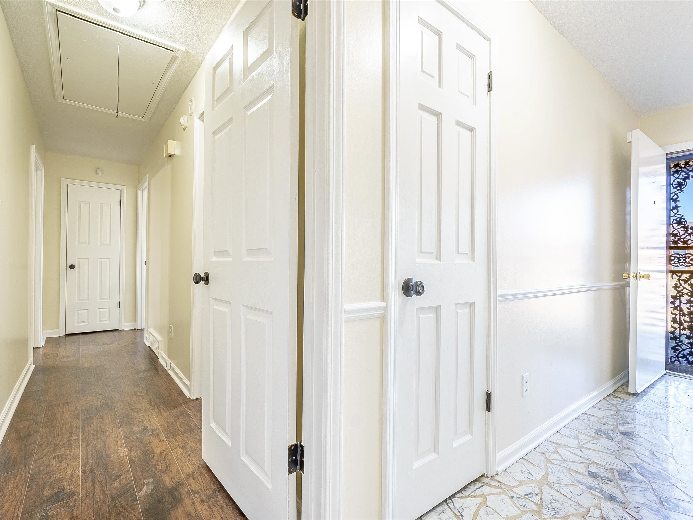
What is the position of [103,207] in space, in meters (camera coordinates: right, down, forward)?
(-3.32, -0.72, 4.67)

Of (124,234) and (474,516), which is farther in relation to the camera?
(124,234)

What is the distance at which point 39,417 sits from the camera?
2.14m

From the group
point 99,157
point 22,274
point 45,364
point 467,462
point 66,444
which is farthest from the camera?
point 99,157

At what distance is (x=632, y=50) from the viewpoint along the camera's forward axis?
2405 mm

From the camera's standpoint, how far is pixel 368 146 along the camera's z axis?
115cm

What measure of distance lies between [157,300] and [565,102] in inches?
151

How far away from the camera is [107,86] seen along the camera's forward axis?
266 centimetres

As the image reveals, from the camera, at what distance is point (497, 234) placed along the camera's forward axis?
1.65 m

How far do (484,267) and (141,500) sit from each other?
1751 millimetres

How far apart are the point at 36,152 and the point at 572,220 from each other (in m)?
4.65

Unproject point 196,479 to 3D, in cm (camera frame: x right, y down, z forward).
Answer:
(-68, 99, 156)

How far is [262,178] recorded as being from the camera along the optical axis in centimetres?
124

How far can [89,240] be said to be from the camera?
4.59 metres

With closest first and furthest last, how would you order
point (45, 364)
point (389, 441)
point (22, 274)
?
point (389, 441), point (22, 274), point (45, 364)

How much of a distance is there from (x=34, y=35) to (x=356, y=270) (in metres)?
2.59

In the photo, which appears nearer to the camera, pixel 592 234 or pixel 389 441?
pixel 389 441

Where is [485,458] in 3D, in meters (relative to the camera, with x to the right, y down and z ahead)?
(0.63, 0.90, 1.60)

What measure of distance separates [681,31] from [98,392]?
4.63 metres

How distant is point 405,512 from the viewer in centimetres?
127

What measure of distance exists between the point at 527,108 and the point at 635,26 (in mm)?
1051

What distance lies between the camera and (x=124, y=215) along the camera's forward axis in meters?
4.82
